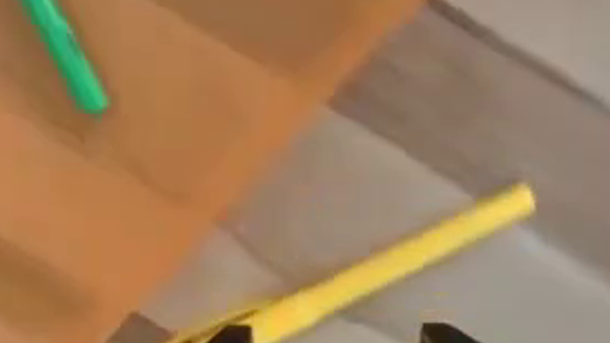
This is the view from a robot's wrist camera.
Estimate the distance from the camera to the spot at pixel (562,206).
0.226 metres

Tell me how far into the scene the spot at pixel (272,165) sits, measured from the camera.
0.225 metres

Distance from the spot at pixel (562,139) to the spot at pixel (424,270)?
0.058 metres

Distance of the spot at pixel (595,157) from the lens?
0.224 metres

Say the depth of the spot at pixel (562,139).
0.223 metres

